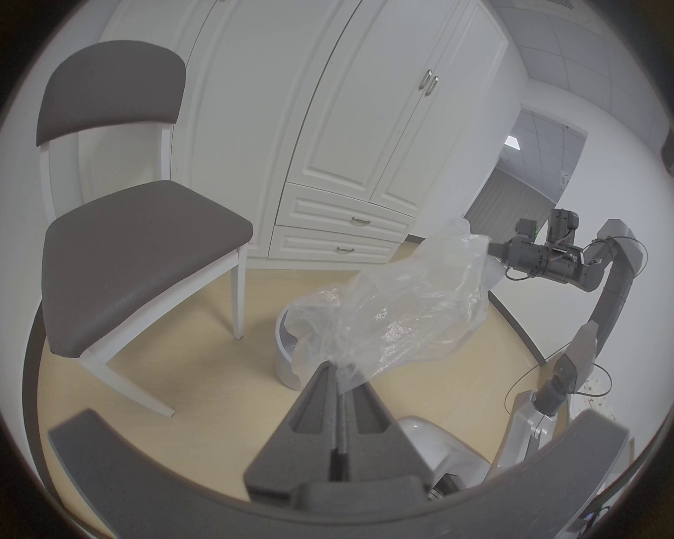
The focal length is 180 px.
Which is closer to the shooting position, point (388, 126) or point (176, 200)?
point (176, 200)

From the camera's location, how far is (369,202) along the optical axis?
818mm

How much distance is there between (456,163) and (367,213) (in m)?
1.523

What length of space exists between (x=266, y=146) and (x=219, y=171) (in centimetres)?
17.4

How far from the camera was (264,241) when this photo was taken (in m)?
0.751

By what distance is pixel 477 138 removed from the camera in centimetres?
135.6

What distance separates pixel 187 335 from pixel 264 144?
0.681m

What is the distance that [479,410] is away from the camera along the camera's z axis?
627mm

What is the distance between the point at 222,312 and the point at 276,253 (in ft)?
1.172

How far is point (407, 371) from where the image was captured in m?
0.708

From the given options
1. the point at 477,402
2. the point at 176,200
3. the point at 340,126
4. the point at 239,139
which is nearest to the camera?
the point at 176,200

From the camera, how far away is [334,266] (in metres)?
1.048

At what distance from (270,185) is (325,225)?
1.007 ft

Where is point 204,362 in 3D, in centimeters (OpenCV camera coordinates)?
(-41.4, 28.8, 45.2)

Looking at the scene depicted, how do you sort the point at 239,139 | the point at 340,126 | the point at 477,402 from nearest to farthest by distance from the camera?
the point at 239,139, the point at 340,126, the point at 477,402

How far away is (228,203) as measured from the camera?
0.576 m

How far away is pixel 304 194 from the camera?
673mm

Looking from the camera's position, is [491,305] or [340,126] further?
[491,305]

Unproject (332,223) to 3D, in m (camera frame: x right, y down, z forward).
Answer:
(-0.024, -0.215, 0.824)

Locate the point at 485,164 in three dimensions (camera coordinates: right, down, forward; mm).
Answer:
(1853, -1320, 1669)

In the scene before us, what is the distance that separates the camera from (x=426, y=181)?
853mm

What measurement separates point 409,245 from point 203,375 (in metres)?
2.104

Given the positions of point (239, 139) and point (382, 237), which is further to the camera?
point (382, 237)
